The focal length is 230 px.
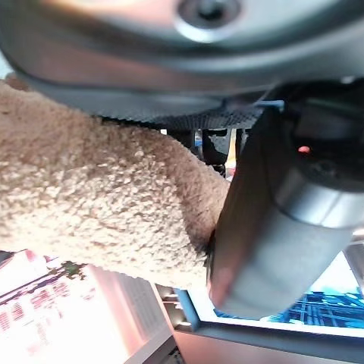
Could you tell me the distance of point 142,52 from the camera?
0.175 feet

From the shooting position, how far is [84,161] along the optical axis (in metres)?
0.090

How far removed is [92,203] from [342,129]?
8.3 cm

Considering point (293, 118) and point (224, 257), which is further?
point (224, 257)

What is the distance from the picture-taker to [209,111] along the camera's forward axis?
0.074 metres

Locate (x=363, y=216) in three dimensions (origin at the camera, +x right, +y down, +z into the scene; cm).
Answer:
(5.1, 1.0, 6.3)

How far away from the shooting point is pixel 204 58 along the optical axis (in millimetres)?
53

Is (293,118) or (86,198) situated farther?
(86,198)

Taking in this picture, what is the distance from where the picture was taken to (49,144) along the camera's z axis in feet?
0.302

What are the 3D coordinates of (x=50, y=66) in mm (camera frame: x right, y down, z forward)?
(-31, -28, 58)

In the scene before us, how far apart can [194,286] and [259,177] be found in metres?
0.056

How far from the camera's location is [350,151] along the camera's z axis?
5.9cm

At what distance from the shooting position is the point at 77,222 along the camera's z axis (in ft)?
0.294

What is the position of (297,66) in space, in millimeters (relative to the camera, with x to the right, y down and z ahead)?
(25, -25, 51)

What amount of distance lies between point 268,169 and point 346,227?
0.094ft

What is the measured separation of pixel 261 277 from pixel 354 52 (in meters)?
0.070

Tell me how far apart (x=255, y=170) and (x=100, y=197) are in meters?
0.057

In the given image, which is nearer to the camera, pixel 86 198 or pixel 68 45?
pixel 68 45

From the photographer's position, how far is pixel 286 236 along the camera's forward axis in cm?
6.8

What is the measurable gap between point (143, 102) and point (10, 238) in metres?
0.076

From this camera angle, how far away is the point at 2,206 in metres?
0.088
